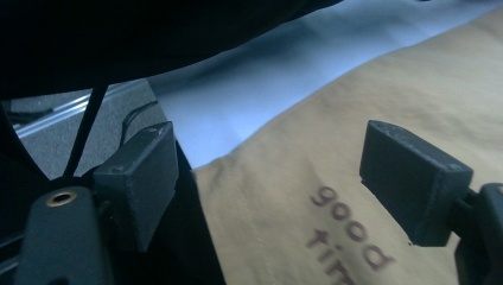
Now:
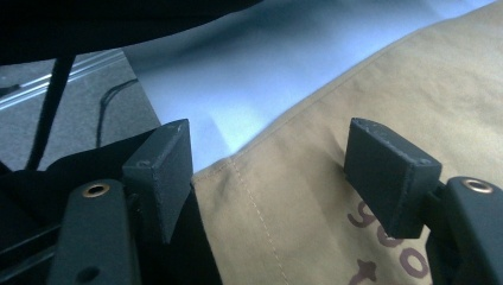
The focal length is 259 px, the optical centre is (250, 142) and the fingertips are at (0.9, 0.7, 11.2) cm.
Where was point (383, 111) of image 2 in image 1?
[345, 121]
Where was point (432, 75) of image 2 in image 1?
[384, 92]
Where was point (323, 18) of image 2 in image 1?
[303, 48]
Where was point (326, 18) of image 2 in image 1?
[306, 48]
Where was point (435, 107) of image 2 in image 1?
[386, 117]
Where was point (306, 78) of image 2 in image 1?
[283, 98]
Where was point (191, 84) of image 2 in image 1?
[199, 103]
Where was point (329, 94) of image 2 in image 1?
[302, 108]
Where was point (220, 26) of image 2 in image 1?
[221, 58]
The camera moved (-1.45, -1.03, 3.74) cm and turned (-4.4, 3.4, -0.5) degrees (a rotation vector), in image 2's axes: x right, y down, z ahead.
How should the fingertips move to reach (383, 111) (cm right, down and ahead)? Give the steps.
Match in image 1: (345, 121)
Lens distortion: small
With the camera's turn undone = (345, 121) rotated by (4.4, -3.4, 0.5) degrees = (329, 102)
Shift in x = 329 - 383 = -54 px
Pixels from centre = 329 - 250 = 79 px
Depth = (focal length * move right - pixels from centre * move ahead) / shift = (259 * (-1.45) - 79 * 3.74) / (-54) = (-375.55 - 295.46) / (-54) = -671.01 / (-54) = 12.4 cm
Right of the camera = (x - centre x) * depth / focal length = (383 - 250) * 12.4 / 259 = 6.4 cm
Down from the camera = (y - centre y) * depth / focal length = (111 - 142) * 12.4 / 259 = -1.5 cm
From the fingertips = (right, down, depth) - fingertips = (6.4, -1.5, 12.4) - (0.9, 0.7, 11.2) = (5.5, -2.2, 1.2) cm
Between the fingers? no
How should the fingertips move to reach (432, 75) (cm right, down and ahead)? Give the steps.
Match in image 1: (384, 92)
Lens distortion: small
With the camera's turn undone = (384, 92) rotated by (4.4, -3.4, 0.5) degrees = (368, 74)
Shift in x = 368 - 432 = -64 px
Pixels from centre = 368 - 250 = 118 px
Depth = (focal length * move right - pixels from centre * move ahead) / shift = (259 * (-1.45) - 118 * 3.74) / (-64) = (-375.55 - 441.32) / (-64) = -816.87 / (-64) = 12.8 cm
Right of the camera = (x - centre x) * depth / focal length = (432 - 250) * 12.8 / 259 = 9.0 cm
Down from the camera = (y - centre y) * depth / focal length = (75 - 142) * 12.8 / 259 = -3.3 cm
From the fingertips = (right, down, depth) - fingertips = (9.0, -3.3, 12.8) - (0.9, 0.7, 11.2) = (8.1, -4.0, 1.6) cm
Between the fingers? no
